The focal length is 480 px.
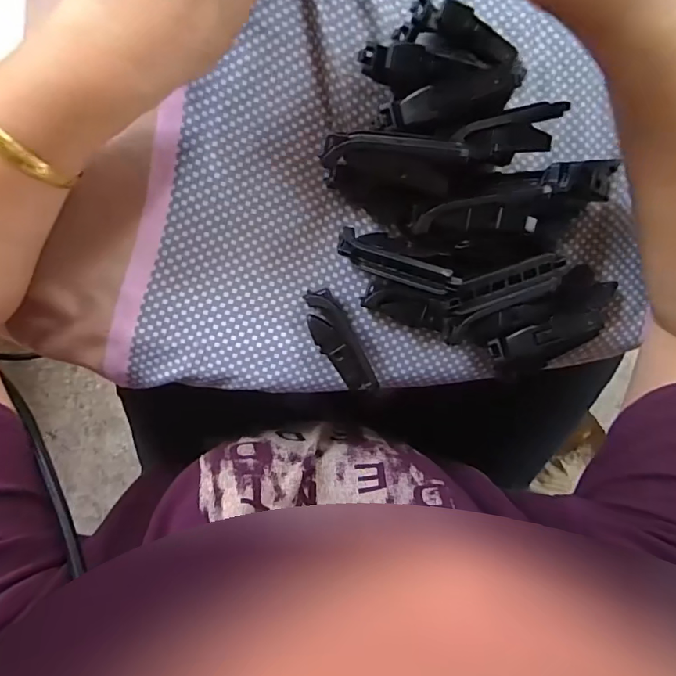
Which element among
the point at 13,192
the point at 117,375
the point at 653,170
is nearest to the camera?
the point at 13,192

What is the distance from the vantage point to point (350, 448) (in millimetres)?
350

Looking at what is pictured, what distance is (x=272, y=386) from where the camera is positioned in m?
0.295

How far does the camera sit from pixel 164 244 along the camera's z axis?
276 mm

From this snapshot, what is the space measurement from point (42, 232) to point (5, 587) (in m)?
0.169

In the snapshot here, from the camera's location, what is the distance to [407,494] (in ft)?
0.984

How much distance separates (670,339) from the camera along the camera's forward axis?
28.3cm

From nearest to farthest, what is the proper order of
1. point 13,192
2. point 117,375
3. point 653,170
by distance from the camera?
point 13,192 → point 653,170 → point 117,375

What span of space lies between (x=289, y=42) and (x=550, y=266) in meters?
0.193

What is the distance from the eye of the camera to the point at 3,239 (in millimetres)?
230

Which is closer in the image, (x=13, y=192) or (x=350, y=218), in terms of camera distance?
(x=13, y=192)

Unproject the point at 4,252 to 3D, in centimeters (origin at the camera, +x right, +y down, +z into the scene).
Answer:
(-16.4, -4.2, 23.5)

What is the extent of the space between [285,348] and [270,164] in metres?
0.108

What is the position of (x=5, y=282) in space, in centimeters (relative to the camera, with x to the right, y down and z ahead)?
(-17.2, -2.9, 24.8)

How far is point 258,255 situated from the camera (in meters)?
0.283

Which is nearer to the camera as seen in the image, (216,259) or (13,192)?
(13,192)

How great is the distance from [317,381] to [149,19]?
0.654ft

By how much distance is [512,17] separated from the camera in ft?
0.920

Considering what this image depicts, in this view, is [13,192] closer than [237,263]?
Yes

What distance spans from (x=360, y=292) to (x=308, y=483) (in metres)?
0.129

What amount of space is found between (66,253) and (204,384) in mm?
108

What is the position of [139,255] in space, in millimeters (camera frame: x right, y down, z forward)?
(-114, -47, 275)

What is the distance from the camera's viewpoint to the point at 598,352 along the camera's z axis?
31.7 centimetres
